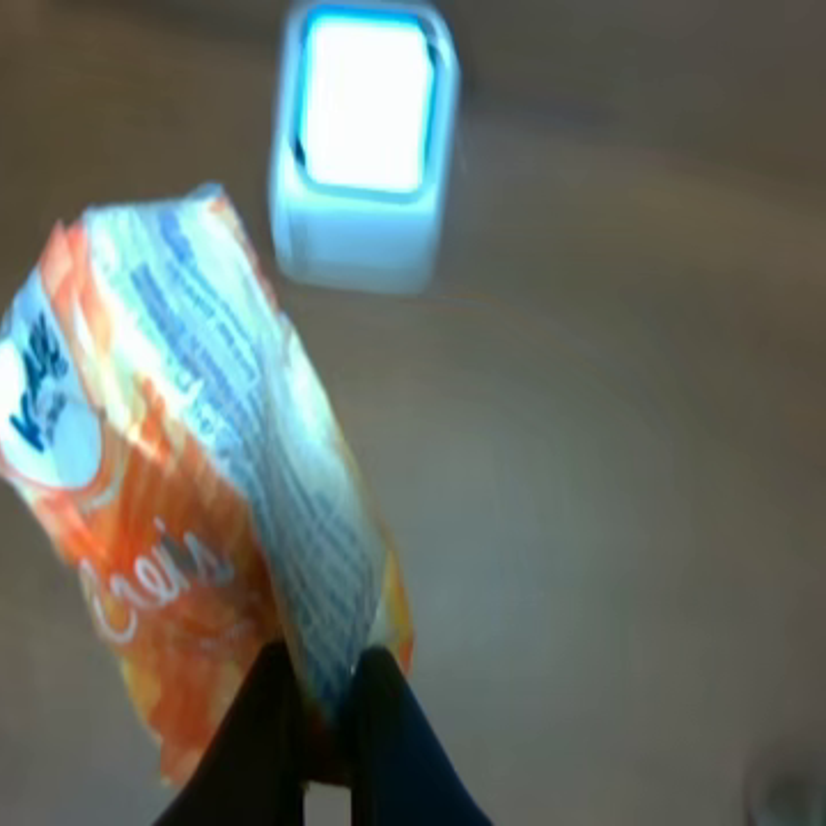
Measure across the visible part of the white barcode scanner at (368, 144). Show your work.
Actual span ~ 9.1 cm
Opposite edges: (276, 135), (451, 153)
Span in pixels = sqrt((451 - 276)**2 + (153 - 135)**2) = 176 px
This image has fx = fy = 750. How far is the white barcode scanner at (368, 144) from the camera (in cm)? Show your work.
Distance from the camera = focal length * actual span / span in pixels = 750 * 9.1 / 176 = 38.8 cm
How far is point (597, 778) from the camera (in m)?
0.360
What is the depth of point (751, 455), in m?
0.406
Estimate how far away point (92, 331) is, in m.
0.094
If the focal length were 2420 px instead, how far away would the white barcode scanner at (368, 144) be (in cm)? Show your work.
Distance from the camera = focal length * actual span / span in pixels = 2420 * 9.1 / 176 = 125.1 cm
